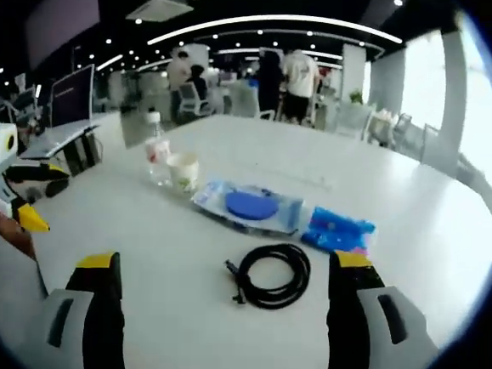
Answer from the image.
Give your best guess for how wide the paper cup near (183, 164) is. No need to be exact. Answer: Best guess: 6 cm.
